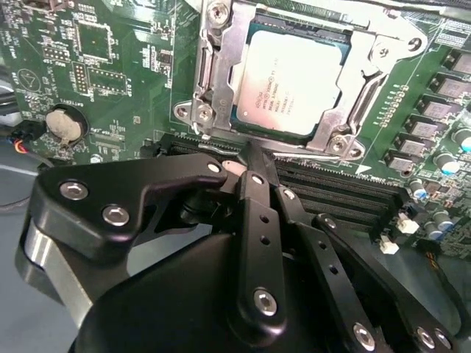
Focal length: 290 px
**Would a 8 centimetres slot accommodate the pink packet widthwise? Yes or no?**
pink packet not found

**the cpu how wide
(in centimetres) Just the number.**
4.4

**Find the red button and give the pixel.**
no red button visible

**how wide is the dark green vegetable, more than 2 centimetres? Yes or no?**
dark green vegetable not found

